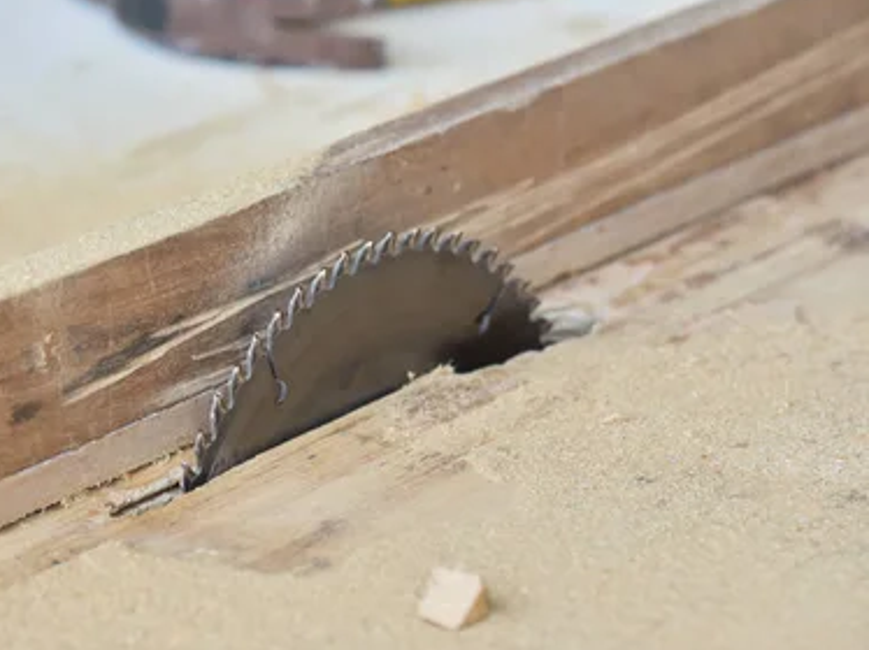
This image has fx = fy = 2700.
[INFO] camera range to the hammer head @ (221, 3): 107.7 cm
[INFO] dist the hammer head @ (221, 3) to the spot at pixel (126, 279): 28.7 cm
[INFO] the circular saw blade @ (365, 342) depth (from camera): 85.3 cm
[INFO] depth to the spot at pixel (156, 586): 77.5 cm
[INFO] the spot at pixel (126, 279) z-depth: 81.6 cm
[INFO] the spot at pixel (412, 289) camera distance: 86.1 cm
